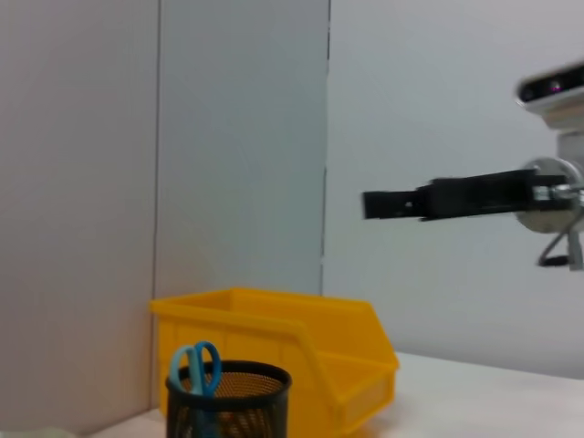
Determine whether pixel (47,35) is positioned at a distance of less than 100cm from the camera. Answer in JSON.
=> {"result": true}
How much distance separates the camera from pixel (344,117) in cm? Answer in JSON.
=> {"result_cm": 92.5}
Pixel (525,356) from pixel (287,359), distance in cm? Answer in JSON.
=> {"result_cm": 47.4}
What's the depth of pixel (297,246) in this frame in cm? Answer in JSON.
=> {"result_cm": 87.0}
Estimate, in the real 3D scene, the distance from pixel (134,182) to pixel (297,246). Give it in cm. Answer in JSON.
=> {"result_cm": 35.5}
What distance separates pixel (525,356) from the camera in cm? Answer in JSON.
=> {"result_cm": 80.4}
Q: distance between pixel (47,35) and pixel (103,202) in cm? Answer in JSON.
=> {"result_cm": 15.4}
